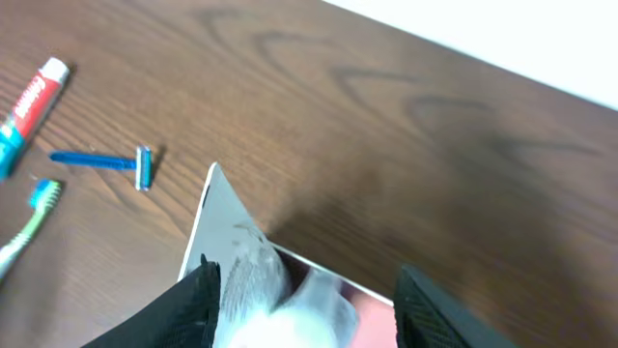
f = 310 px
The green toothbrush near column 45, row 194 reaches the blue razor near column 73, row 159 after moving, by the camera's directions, 13 millimeters right, 37 millimeters up and 21 millimeters forward.
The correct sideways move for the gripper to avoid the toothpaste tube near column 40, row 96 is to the right.
